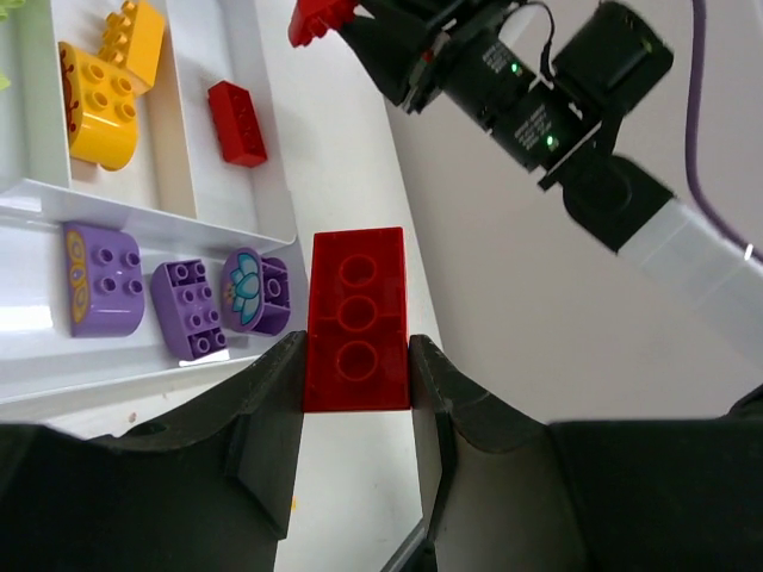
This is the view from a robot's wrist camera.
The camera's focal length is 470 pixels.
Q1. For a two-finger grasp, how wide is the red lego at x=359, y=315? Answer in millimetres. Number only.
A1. 30

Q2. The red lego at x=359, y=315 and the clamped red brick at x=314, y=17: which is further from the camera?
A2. clamped red brick

